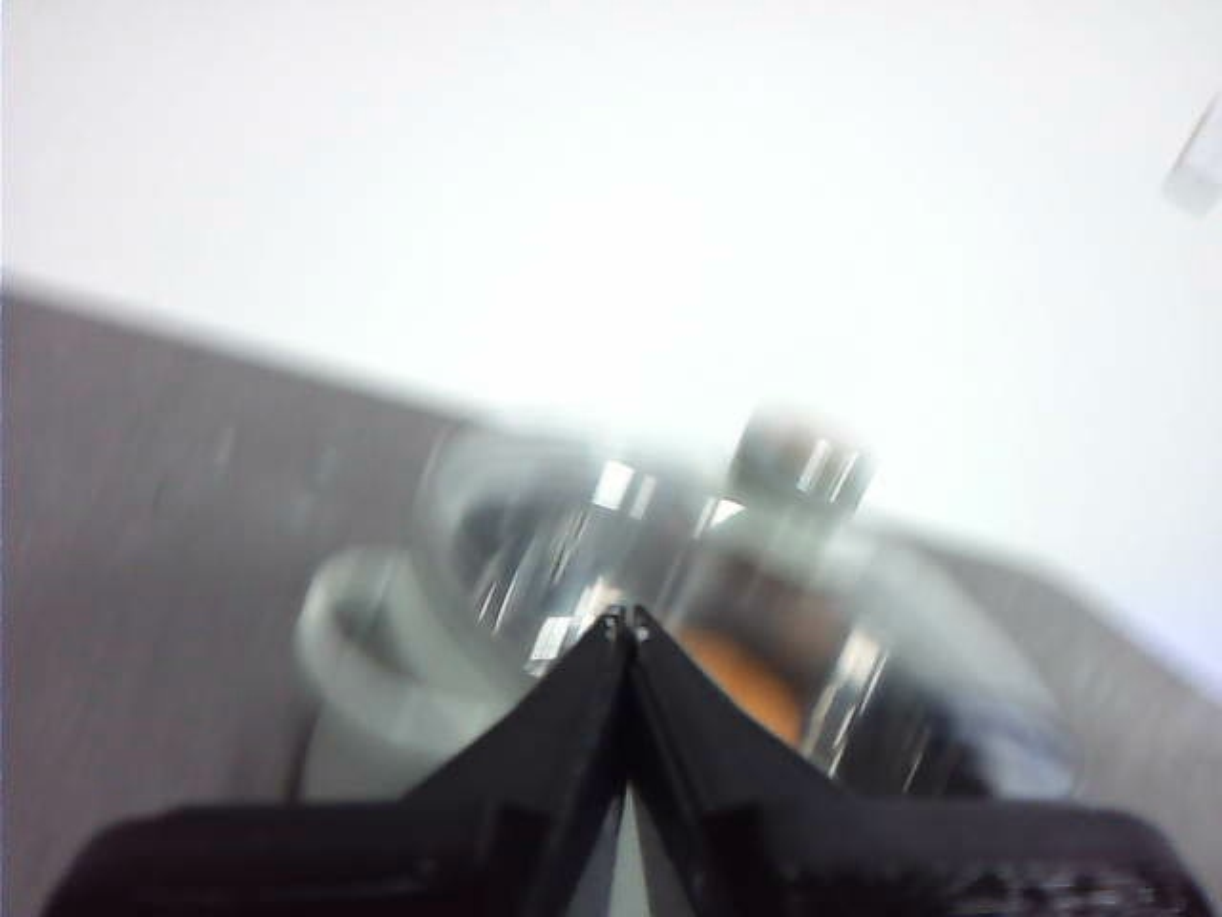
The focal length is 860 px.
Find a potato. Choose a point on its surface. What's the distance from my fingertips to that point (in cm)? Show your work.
Where the fingertips would meet: pixel (624, 634), depth ≈ 13.3 cm
Potato: pixel (749, 684), depth ≈ 34.2 cm
Ahead = object depth - fingertip depth = 34.2 - 13.3 = 20.9 cm
Right of the fingertips ≈ 4.9 cm
Down from the fingertips ≈ 6.2 cm
Total distance = √(ahead² + right² + down²) = √(20.9² + 4.9² + 6.2²) = 22.3 cm
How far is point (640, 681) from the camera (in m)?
0.105
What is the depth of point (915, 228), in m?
0.902
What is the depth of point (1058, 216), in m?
0.942
